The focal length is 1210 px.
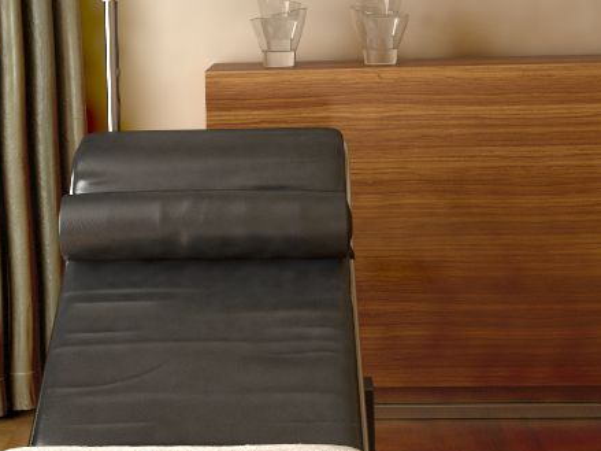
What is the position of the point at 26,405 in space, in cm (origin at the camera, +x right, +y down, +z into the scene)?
(-72, 46, 323)

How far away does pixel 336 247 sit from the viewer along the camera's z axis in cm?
235

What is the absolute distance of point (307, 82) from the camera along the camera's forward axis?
305 centimetres

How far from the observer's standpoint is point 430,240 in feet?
10.2

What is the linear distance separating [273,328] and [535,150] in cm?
108

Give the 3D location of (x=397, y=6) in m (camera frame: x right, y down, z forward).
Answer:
(0.26, -0.57, 3.15)

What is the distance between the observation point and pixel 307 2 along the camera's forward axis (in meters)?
3.44

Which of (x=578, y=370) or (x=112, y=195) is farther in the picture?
(x=578, y=370)

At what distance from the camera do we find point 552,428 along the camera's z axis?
10.3ft

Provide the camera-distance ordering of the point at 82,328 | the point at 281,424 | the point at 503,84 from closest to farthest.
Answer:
the point at 281,424 → the point at 82,328 → the point at 503,84

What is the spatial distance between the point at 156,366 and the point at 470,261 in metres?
1.15

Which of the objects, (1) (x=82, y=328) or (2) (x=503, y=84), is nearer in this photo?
(1) (x=82, y=328)

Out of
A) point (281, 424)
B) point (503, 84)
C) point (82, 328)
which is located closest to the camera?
point (281, 424)

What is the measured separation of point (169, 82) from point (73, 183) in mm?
1040

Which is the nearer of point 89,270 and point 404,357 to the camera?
point 89,270

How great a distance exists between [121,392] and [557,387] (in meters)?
1.42

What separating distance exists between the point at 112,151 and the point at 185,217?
288mm

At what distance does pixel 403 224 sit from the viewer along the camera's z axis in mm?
3116

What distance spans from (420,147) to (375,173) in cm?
13

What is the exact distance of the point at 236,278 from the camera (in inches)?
94.3

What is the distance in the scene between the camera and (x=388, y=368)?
318 centimetres

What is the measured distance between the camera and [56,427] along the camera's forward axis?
2126 millimetres

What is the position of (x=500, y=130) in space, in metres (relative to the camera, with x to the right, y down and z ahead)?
(0.50, -0.24, 3.07)
